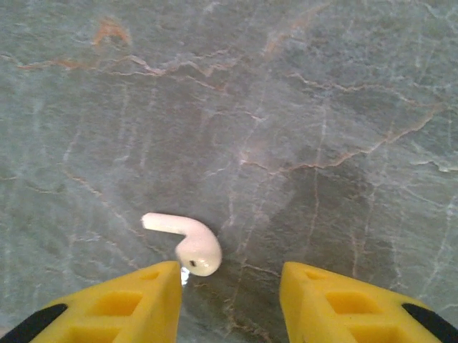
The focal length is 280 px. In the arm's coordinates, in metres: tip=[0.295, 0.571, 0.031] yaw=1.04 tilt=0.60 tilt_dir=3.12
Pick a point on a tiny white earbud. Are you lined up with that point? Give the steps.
Tiny white earbud: at (199, 253)
Going straight down, the gripper lands at: (237, 269)
Gap right in the image ≈ -0.011 m
Gap up in the image ≈ 0.006 m
Image right, in the arm's axes = (cos(yaw), sin(yaw)) = (cos(1.04), sin(1.04)) = (0.506, 0.862)
Image up, in the arm's axes = (-sin(yaw), cos(yaw)) = (-0.862, 0.506)
Move = gap right × image right + gap up × image up = -0.011 × (0.506, 0.862) + 0.006 × (-0.862, 0.506) = (-0.011, -0.006) m
Goal = tip + move = (0.295, 0.571) + (-0.011, -0.006) = (0.284, 0.565) m
Length of the move = √((-0.011)² + (-0.006)²) = 0.013 m
Lined up (within 0.02 m)? 0.013 < 0.02, so yes
